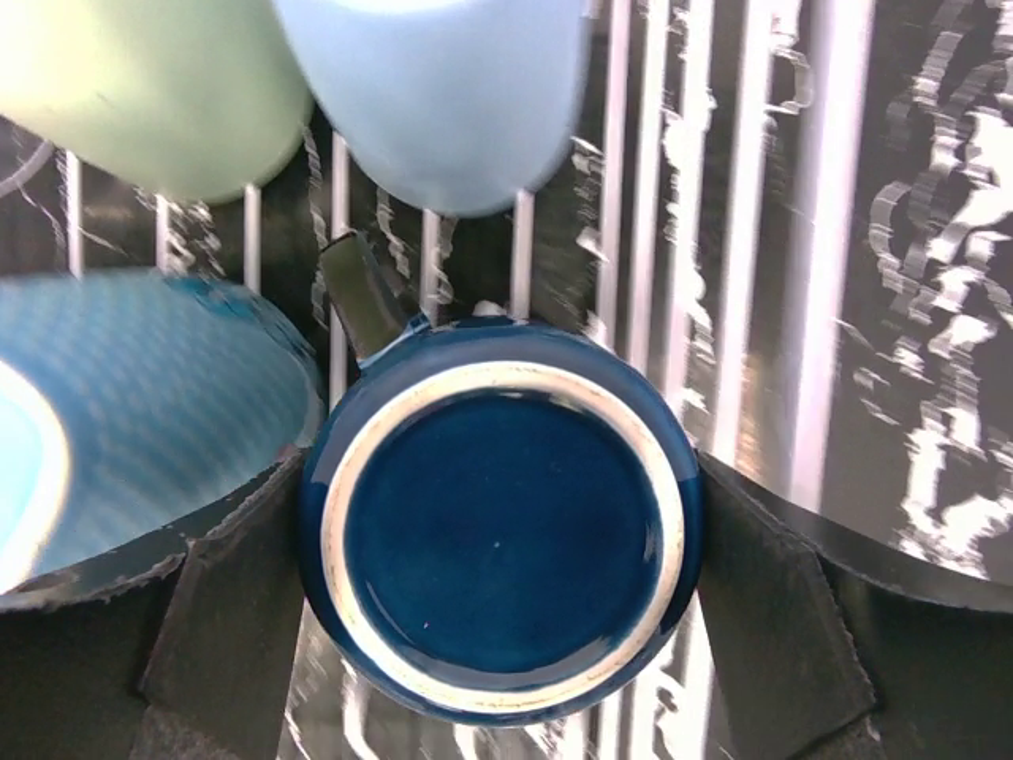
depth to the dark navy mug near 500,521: 121mm.
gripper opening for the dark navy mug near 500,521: 76mm.
